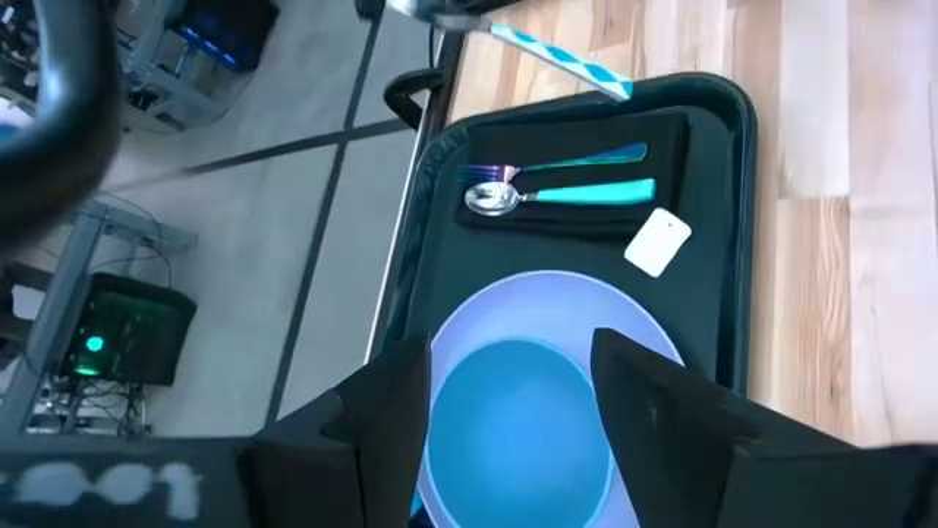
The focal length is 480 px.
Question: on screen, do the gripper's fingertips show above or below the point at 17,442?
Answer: Above

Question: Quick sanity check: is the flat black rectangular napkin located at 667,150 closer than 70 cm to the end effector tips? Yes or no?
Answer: Yes

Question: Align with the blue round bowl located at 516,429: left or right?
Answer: Right

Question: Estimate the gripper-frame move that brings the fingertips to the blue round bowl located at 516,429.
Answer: 2.6 cm to the right, 20.8 cm down, 23.3 cm forward

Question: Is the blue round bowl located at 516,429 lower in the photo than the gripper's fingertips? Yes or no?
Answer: Yes

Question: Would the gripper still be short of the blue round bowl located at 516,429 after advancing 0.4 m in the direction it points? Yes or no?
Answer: No

